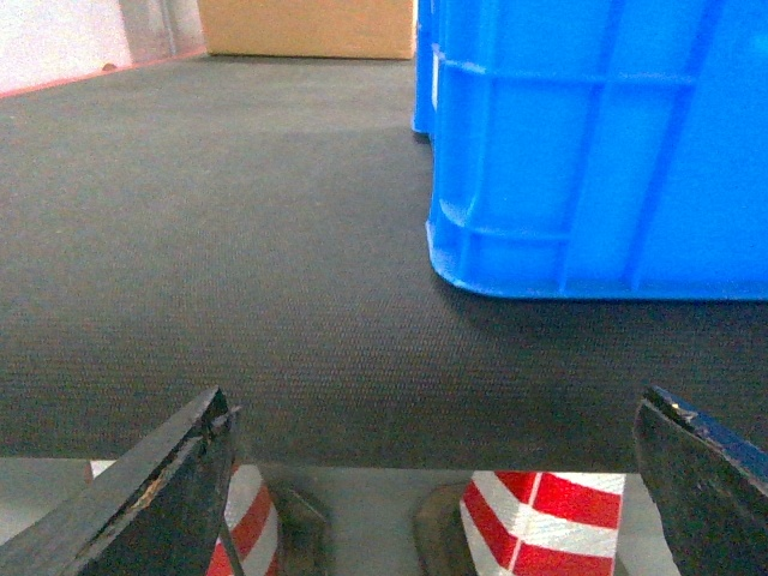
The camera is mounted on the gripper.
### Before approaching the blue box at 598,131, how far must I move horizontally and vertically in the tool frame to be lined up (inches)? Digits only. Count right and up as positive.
[2.4, 1.4]

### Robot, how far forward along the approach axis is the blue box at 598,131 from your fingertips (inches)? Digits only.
3.9

